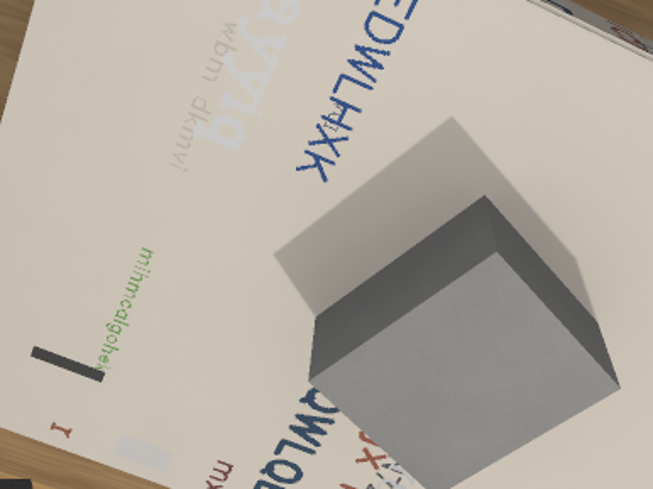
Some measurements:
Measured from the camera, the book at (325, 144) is 21.2 cm away.
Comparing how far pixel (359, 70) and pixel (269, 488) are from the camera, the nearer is pixel (359, 70).
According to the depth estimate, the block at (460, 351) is 20.6 cm from the camera.
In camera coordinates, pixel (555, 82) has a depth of 20.2 cm.
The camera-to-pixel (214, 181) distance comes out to 21.8 cm.
